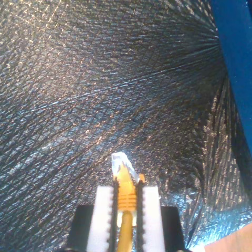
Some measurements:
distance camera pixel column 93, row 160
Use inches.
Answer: 14.6 in
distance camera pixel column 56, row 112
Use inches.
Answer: 14.5 in
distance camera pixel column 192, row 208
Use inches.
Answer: 15.1 in
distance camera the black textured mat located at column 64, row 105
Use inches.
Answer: 14.6 in
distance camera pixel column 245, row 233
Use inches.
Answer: 53.0 in
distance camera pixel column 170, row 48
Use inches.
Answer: 15.9 in
